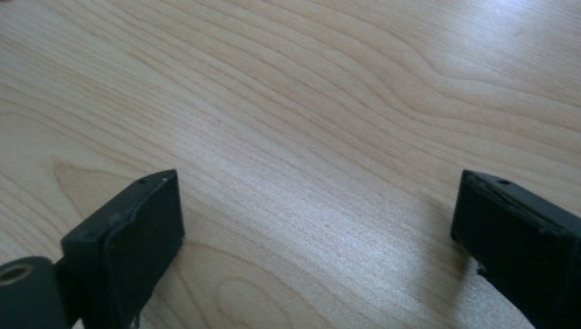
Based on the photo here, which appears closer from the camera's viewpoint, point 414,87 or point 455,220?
point 455,220

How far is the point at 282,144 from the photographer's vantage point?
114mm

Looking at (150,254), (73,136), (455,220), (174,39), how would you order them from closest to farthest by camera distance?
1. (150,254)
2. (455,220)
3. (73,136)
4. (174,39)

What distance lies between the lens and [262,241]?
97 mm

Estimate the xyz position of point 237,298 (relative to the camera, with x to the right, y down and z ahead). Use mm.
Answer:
(-16, 41, 90)

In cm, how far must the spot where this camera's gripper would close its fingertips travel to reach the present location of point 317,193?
0.9

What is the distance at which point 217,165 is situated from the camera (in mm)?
110

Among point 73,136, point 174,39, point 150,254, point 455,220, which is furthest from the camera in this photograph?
point 174,39

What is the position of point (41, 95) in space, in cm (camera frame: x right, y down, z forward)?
(-10.6, -2.9, 12.6)

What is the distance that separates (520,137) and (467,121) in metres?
0.020

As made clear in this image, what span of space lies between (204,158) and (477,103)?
0.367ft

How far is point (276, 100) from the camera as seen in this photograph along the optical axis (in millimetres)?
123

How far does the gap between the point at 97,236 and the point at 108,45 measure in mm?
119

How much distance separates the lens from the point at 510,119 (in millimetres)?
118

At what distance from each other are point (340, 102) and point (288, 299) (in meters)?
0.077

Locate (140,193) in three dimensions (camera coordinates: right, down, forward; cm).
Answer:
(-3.5, 0.7, 7.0)

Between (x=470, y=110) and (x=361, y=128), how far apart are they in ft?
0.152

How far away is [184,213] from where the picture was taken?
0.335 ft

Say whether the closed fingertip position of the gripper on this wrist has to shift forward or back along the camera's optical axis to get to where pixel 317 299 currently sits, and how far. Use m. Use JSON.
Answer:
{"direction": "back", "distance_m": 0.023}

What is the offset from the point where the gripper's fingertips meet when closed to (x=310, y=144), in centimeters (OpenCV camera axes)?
(-0.1, -1.4, 0.1)

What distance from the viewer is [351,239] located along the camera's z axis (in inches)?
3.84

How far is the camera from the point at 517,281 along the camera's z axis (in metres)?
0.065

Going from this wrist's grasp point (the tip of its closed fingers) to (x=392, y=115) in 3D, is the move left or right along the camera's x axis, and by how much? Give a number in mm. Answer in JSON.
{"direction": "right", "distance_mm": 32}

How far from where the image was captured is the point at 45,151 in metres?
0.113

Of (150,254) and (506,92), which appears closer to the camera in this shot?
(150,254)

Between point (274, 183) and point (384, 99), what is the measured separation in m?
0.058
